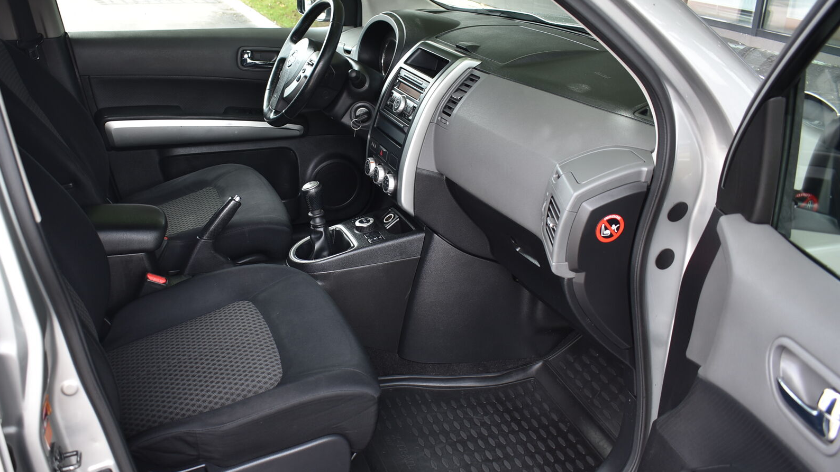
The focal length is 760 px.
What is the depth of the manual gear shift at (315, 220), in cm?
178.3
